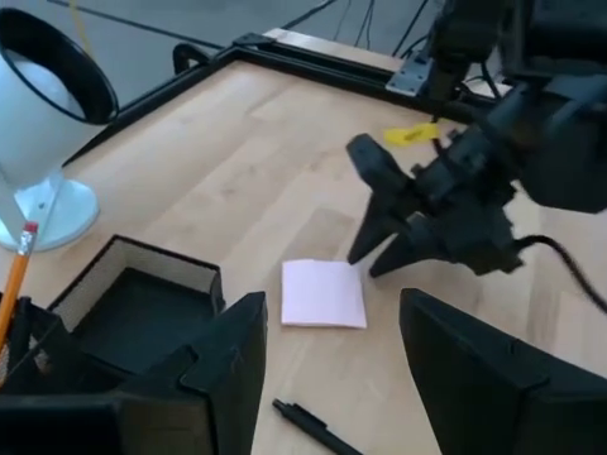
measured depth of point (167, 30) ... 3.091 metres.
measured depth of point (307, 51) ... 0.758 metres.
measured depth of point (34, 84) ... 0.308 metres.
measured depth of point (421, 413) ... 0.312 metres.
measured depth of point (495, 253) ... 0.296 metres.
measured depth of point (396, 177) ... 0.311 metres.
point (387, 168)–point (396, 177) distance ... 0.011 metres.
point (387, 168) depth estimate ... 0.305 metres.
